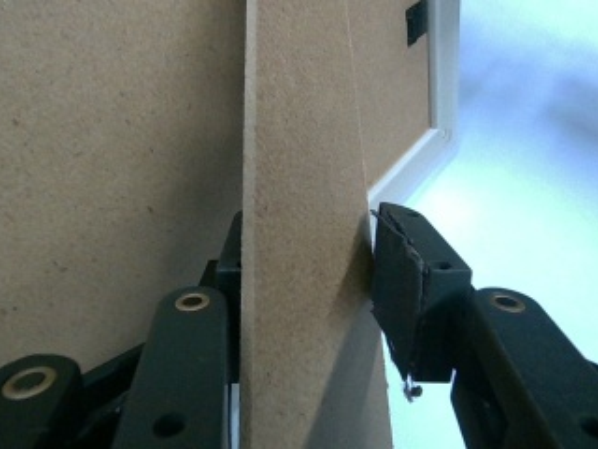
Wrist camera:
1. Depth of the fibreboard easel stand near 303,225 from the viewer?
Approximately 83 mm.
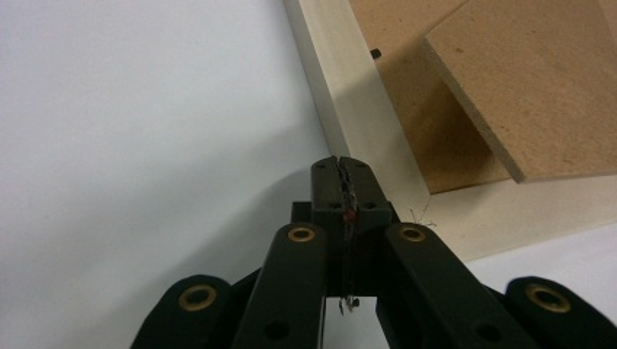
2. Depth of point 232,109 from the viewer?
Approximately 153 mm.
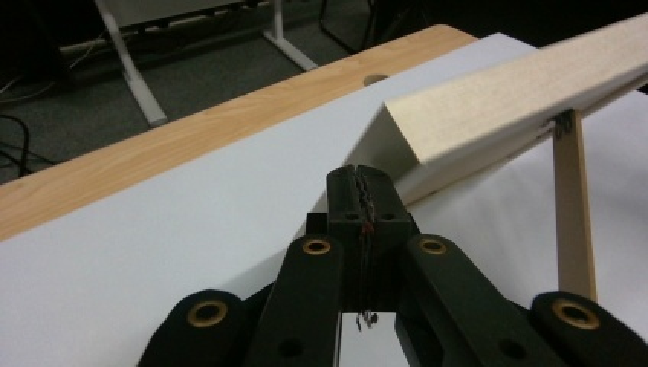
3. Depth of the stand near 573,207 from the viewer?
Approximately 184 mm.
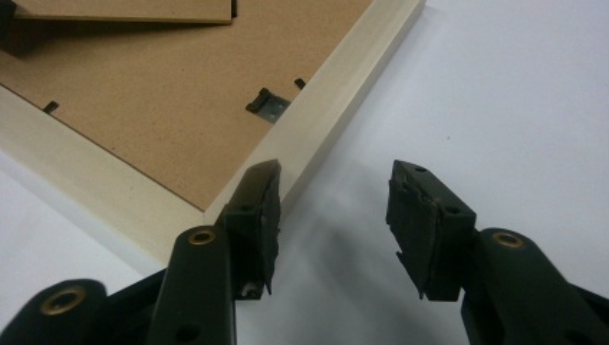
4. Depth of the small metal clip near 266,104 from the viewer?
Approximately 146 mm.
